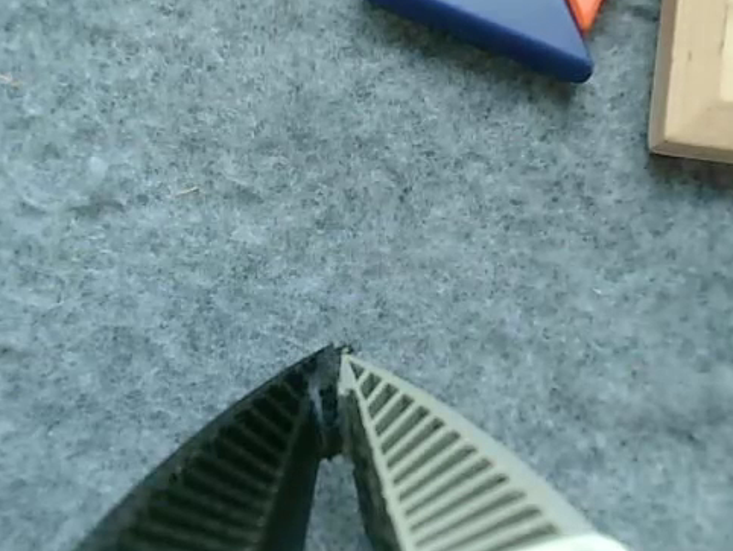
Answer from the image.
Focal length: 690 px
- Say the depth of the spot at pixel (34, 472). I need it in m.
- I'd estimate 0.132 meters.
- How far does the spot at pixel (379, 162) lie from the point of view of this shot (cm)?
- The spot at pixel (379, 162) sits about 13.8 centimeters away.
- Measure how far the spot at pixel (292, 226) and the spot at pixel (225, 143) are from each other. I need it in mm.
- Roughly 22 millimeters in a straight line.
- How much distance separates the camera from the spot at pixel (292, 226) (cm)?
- That's 13.7 centimeters.
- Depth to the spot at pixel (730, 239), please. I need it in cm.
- I'd say 13.4 centimeters.
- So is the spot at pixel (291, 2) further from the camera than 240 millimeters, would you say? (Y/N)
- N
